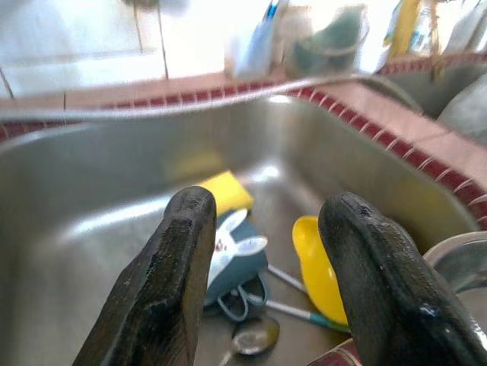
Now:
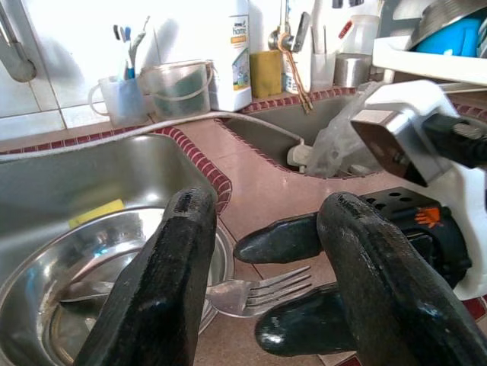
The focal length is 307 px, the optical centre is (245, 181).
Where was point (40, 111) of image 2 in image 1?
[141, 51]
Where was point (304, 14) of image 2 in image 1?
out of view
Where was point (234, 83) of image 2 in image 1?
[386, 37]
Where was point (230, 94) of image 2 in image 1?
[377, 51]
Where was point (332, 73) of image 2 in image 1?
[469, 34]
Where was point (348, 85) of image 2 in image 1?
[479, 50]
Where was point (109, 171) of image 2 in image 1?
[227, 138]
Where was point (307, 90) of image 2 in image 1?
[440, 53]
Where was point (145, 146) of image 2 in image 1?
[275, 110]
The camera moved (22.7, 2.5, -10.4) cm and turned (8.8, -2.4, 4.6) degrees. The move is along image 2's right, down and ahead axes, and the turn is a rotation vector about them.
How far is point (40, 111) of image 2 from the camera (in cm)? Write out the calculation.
In image 1: (141, 51)
Lens distortion: small
Corrected for the turn = (141, 51) rotated by (-8.8, 2.4, -4.6) degrees = (152, 112)
Disparity in x = 152 - 40 = 112 px
Pixels from centre = 152 - 245 = -93 px
Depth = (focal length · move right - pixels from centre · move ahead) / disparity = (307 · 22.7 - (-93) · (-10.4)) / 112 = (6968.9 - 967.2) / 112 = 6001.7 / 112 = 53.6 cm
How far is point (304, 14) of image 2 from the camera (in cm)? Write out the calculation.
In image 1: out of view, so can't triangulate
Estimated depth ≈ 58.8 cm
